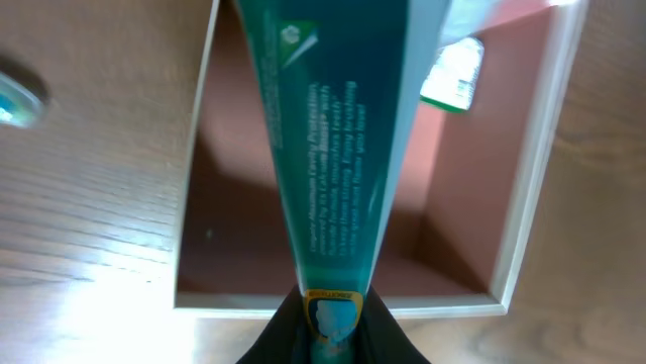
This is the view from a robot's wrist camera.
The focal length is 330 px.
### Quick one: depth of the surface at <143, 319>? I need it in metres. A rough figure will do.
0.21 metres or so.

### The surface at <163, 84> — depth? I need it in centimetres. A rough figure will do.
Somewhere near 19 centimetres.

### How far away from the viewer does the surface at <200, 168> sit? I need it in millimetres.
Roughly 206 millimetres from the viewpoint.

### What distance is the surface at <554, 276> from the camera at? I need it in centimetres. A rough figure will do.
About 36 centimetres.

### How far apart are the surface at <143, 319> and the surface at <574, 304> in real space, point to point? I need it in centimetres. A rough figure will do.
Just about 46 centimetres.

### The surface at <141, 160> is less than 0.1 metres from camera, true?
no

